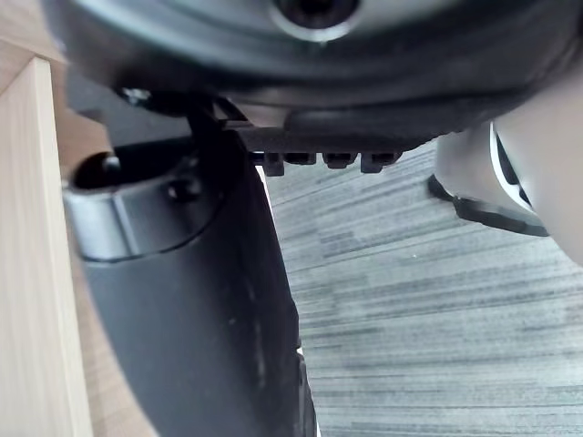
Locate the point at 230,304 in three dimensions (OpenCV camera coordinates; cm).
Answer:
(-1.5, 1.8, 6.1)

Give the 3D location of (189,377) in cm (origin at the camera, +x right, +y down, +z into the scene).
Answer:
(-2.5, 3.6, 6.3)

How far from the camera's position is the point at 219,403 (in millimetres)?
67

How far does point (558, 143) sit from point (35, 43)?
0.542 meters

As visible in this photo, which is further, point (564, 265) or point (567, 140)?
point (564, 265)

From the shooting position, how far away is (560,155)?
3.51 inches

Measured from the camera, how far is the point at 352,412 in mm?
666

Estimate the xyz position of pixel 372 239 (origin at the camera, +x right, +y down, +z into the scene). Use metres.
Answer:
(0.175, 0.038, 0.633)

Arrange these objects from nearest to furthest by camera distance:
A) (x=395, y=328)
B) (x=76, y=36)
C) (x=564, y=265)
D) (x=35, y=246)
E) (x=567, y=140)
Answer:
(x=76, y=36) → (x=567, y=140) → (x=35, y=246) → (x=564, y=265) → (x=395, y=328)

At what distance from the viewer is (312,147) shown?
78 millimetres

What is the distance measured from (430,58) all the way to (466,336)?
0.651 meters

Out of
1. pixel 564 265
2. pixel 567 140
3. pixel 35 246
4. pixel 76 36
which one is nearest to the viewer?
pixel 76 36

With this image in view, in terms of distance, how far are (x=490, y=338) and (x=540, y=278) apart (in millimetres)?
146

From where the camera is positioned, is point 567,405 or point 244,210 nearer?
point 244,210

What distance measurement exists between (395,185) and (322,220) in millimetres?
193

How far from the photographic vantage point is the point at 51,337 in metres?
0.309

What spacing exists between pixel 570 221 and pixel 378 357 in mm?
610

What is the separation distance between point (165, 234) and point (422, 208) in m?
0.608

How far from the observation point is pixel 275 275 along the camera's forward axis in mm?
78

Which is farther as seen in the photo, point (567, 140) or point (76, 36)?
point (567, 140)

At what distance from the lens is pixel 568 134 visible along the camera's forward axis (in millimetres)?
81

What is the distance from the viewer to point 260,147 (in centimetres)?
7.5

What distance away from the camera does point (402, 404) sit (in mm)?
613
